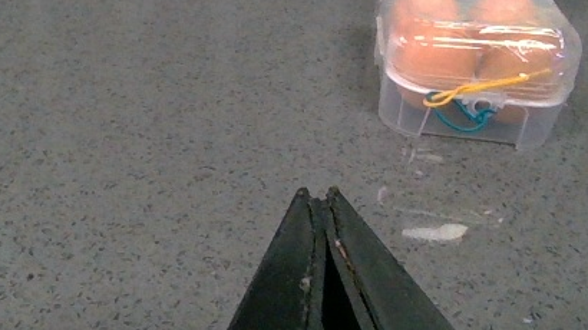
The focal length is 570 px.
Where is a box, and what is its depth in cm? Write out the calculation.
Pixel: (479, 55)
Opposite edges: (375, 45), (578, 67)
Apparent size = sqrt((578 - 375)^2 + (67 - 45)^2) = 204 px
Physical size: about 10.6 cm
Distance = focal length * physical size / apparent size = 570 * 10.6 / 204 = 29.6 cm
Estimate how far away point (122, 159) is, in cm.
29.3
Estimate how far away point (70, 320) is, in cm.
21.4
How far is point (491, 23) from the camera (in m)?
0.300
